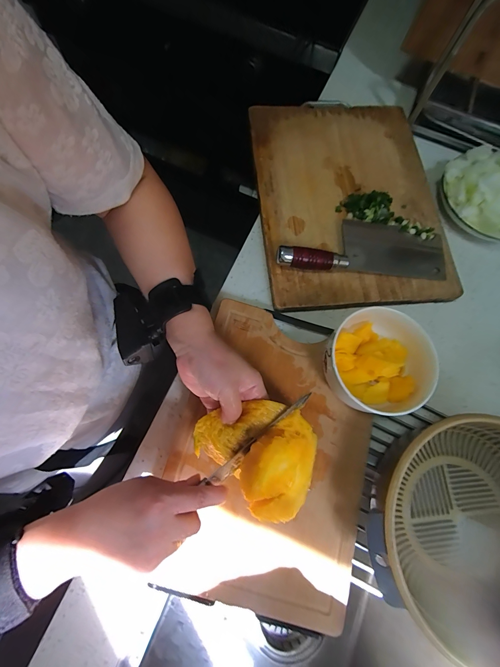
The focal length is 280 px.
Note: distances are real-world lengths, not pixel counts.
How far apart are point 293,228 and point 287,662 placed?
0.738 meters

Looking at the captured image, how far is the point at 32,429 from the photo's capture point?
219 millimetres

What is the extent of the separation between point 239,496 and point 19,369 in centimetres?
26.5

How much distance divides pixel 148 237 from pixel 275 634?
70.0 cm

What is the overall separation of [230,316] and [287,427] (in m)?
0.177

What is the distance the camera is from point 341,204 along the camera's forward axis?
0.477m

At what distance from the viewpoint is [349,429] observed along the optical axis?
36.9 cm

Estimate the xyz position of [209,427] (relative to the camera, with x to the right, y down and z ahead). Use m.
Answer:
(-0.039, 0.091, 0.273)

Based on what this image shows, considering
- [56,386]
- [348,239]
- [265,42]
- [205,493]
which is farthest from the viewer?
[265,42]

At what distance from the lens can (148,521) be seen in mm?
230

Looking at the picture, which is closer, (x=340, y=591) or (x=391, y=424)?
(x=340, y=591)

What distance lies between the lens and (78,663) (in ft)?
1.015

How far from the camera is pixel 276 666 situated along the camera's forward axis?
0.515 m

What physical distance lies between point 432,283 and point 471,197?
0.162m

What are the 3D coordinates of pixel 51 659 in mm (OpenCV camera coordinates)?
(-213, 350, 305)

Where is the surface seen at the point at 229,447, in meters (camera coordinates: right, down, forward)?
(-0.019, 0.109, 0.272)

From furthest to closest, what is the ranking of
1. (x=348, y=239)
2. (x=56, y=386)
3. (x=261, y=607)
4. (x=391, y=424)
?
(x=348, y=239) → (x=391, y=424) → (x=261, y=607) → (x=56, y=386)

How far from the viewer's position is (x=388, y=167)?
19.91 inches

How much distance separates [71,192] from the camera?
0.232 metres

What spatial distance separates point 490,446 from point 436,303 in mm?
212

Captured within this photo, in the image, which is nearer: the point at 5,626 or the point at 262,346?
the point at 5,626

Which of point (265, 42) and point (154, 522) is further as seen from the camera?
point (265, 42)

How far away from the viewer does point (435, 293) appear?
1.441 feet
